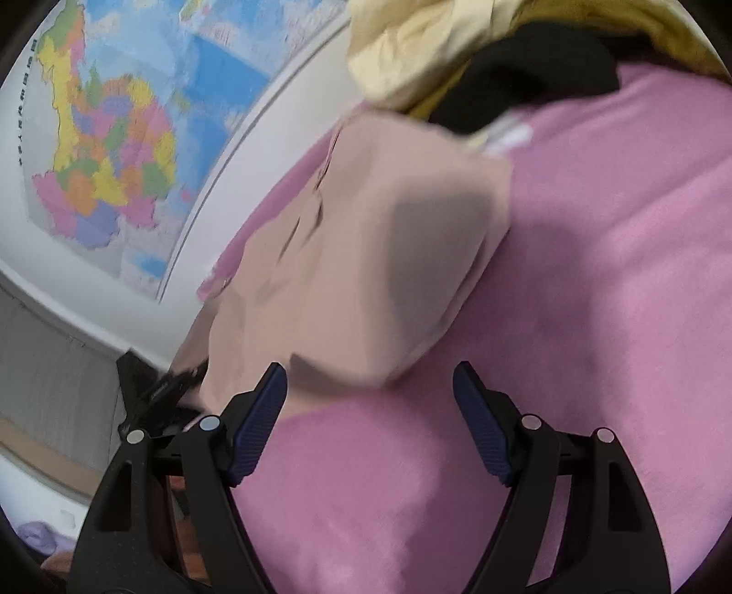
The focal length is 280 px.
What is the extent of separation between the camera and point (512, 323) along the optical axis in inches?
4.20

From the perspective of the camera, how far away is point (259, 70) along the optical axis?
0.849 ft

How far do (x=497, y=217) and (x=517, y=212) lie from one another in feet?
0.037

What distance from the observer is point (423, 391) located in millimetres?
127

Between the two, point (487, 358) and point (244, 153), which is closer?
point (487, 358)

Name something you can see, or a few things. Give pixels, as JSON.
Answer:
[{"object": "trousers", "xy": [366, 274]}, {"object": "pink bed sheet", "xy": [618, 274]}]

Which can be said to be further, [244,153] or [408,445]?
[244,153]

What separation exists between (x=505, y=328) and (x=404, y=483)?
0.084 metres

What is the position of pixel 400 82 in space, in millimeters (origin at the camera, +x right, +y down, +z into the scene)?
(25, -169, 174)

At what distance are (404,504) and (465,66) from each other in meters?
0.277

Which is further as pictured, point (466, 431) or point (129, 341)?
point (129, 341)

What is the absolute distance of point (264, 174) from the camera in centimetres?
40.5

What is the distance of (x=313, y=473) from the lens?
151 mm

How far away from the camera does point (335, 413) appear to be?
0.161 metres

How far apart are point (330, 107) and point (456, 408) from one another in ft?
1.212

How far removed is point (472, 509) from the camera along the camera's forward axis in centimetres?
8.3

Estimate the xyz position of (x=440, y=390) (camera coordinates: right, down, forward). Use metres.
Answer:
(0.032, 0.042, 0.120)

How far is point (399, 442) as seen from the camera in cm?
12.3
